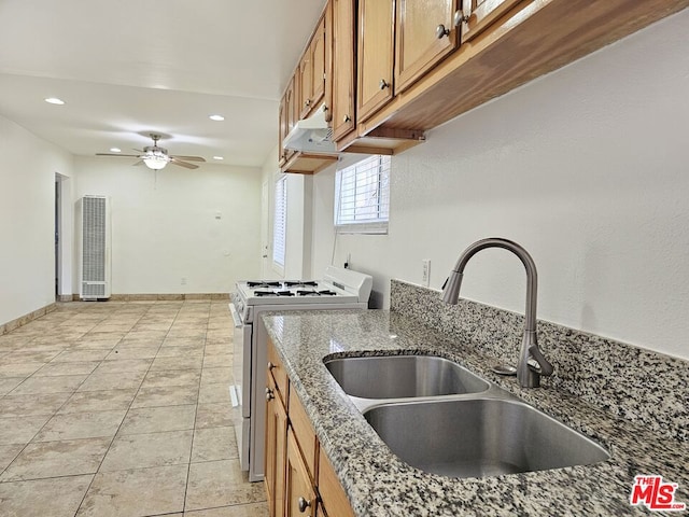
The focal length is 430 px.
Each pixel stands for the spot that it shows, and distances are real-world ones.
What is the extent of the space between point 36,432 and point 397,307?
7.71ft

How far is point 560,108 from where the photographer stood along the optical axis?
1159mm

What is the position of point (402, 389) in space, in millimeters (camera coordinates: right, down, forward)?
(196, 446, 1457)

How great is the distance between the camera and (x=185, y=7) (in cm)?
213

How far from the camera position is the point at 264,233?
7.26 m

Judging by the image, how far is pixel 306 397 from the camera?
3.40 ft

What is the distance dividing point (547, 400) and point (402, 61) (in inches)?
40.6

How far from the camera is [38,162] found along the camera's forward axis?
18.7 ft

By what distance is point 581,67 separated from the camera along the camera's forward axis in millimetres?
1088

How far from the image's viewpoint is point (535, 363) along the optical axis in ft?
3.77

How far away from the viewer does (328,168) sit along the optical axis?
11.2 ft

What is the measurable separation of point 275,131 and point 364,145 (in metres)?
3.44

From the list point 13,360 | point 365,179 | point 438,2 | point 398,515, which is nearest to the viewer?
point 398,515

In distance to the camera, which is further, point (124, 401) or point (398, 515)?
point (124, 401)

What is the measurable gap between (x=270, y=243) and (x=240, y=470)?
426 centimetres

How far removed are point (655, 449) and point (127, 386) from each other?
3565 millimetres

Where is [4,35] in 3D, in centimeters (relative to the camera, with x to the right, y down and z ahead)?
(-201, -132, 253)

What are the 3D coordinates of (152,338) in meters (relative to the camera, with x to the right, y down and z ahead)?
(-2.22, 0.93, 4.95)

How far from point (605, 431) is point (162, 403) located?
3.00m

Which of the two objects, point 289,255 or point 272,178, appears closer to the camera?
point 289,255

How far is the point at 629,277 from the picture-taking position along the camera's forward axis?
3.19 ft

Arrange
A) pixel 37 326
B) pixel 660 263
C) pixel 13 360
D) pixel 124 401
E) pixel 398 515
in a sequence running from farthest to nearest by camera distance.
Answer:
pixel 37 326, pixel 13 360, pixel 124 401, pixel 660 263, pixel 398 515

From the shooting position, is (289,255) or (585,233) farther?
(289,255)
